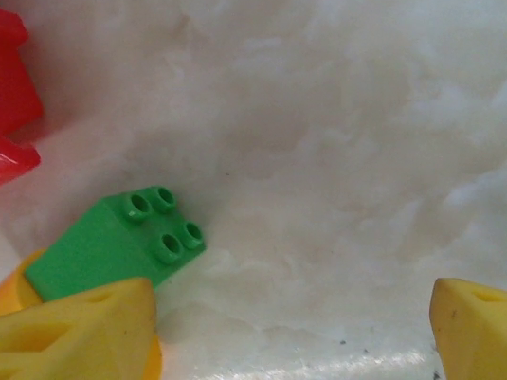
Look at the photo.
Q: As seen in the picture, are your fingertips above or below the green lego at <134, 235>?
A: Below
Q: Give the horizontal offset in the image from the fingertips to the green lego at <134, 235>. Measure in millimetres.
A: Left 48 millimetres
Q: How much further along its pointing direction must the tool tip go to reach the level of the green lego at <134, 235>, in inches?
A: About 0.9 inches
